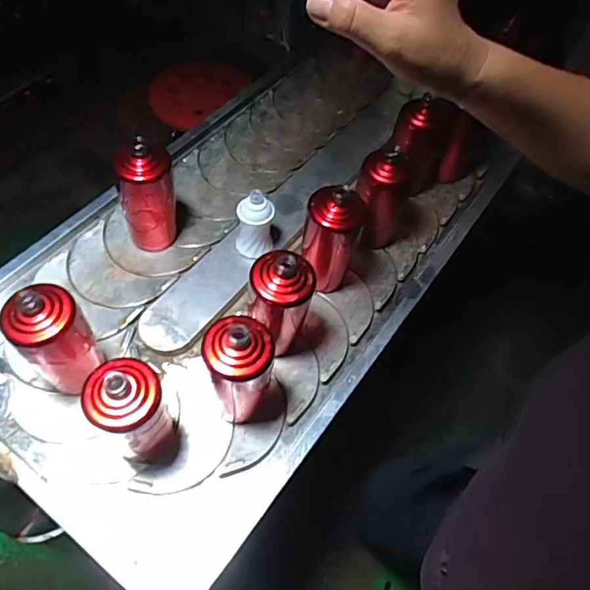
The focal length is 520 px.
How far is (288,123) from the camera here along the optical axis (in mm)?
1107

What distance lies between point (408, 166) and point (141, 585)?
0.67 meters

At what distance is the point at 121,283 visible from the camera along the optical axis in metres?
0.83

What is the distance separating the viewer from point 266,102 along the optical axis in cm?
110.1

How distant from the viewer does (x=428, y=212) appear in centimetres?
96.0

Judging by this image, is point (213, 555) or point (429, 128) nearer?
point (213, 555)

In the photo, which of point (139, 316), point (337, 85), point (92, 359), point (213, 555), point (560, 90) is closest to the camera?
point (560, 90)

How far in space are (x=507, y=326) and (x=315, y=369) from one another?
546 millimetres

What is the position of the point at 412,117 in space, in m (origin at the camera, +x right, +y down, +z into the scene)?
(0.189, -0.286, 0.836)

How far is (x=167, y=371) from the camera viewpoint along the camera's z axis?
2.502 ft

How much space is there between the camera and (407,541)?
1.14 metres

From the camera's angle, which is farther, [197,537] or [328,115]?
[328,115]

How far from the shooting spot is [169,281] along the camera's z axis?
82.9 cm

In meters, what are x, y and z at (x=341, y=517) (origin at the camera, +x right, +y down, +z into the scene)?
(0.103, 0.487, 1.139)

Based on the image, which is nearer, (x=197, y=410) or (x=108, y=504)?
(x=108, y=504)

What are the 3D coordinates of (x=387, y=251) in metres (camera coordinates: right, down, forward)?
(0.161, -0.076, 0.905)

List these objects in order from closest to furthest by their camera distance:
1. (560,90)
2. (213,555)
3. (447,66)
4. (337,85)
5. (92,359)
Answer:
(447,66), (560,90), (213,555), (92,359), (337,85)

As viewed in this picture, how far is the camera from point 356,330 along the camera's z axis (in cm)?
80.2

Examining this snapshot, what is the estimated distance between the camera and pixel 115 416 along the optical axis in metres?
0.54

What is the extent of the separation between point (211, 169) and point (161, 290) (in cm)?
28.5

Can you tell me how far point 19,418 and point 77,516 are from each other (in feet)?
0.52

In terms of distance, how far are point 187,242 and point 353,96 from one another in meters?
0.52
